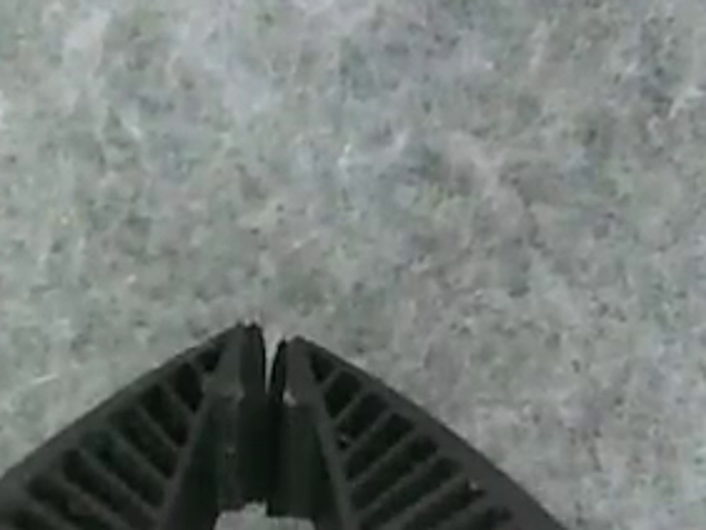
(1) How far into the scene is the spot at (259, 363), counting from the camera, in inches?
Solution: 4.9 in
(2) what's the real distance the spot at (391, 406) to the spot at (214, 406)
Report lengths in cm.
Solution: 1.8 cm
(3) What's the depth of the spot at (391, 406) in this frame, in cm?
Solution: 11.5 cm
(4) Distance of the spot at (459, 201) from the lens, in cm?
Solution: 13.9 cm
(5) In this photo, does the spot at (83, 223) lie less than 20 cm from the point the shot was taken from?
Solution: Yes
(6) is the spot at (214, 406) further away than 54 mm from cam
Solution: Yes
